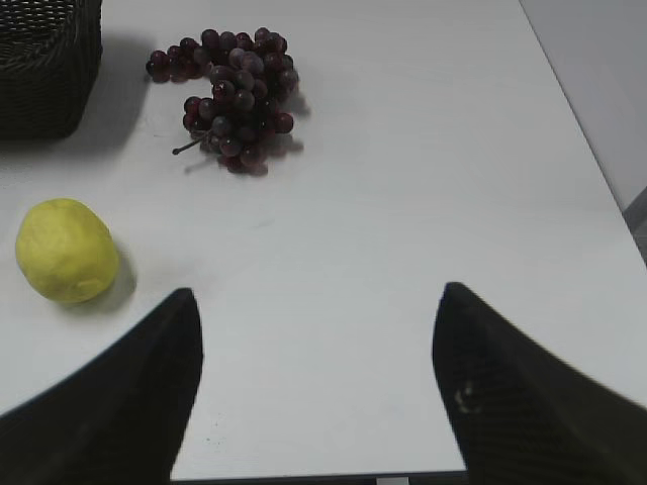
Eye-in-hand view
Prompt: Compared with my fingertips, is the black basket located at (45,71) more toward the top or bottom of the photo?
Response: The black basket located at (45,71) is nearer the top of the photo than the fingertips.

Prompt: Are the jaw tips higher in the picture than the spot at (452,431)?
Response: Yes.

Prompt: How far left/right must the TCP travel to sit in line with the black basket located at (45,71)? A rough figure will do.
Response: 205mm to the left, roughly.

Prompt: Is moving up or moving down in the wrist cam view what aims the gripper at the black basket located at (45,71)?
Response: I'd say up.

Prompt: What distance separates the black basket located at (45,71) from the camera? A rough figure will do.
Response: Estimated at 385mm.

